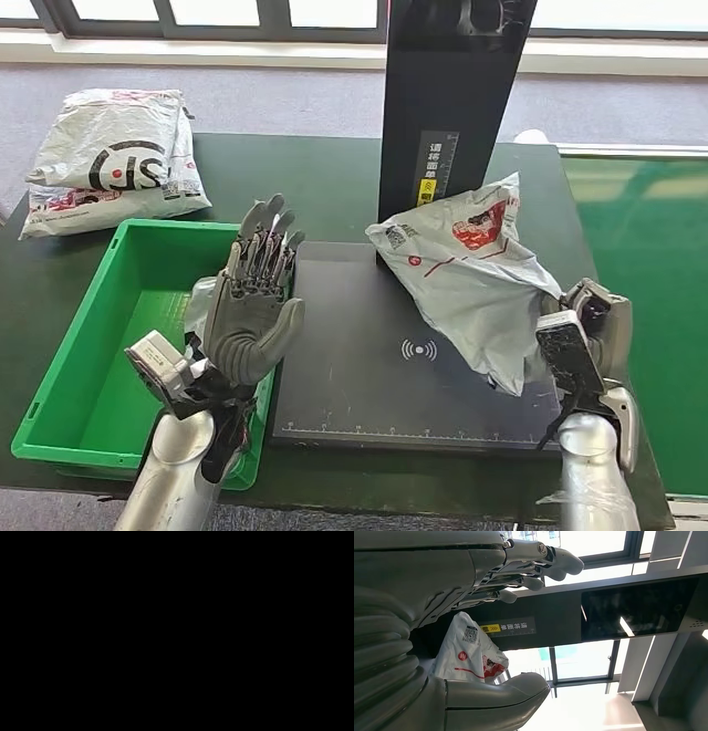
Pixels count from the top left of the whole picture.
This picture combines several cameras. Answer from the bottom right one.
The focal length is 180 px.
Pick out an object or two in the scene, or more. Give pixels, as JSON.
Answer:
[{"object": "dark screen", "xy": [638, 607]}]

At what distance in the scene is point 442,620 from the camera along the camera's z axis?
388 millimetres

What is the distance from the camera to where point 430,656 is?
0.444 meters
